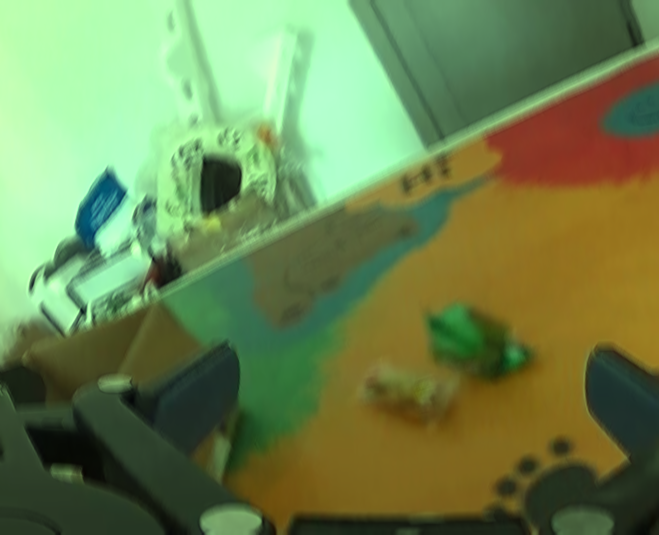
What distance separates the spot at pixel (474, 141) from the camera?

Approximately 0.569 m.

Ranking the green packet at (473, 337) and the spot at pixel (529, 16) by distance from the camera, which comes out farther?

The spot at pixel (529, 16).

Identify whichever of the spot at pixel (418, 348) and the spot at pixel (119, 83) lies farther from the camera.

The spot at pixel (119, 83).

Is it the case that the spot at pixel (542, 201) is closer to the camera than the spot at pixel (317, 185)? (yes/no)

Yes.

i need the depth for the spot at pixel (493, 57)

Approximately 1.892 m.

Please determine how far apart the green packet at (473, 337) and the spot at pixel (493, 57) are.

Approximately 1.831 m.

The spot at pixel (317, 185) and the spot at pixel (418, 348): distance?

Approximately 1.825 m.

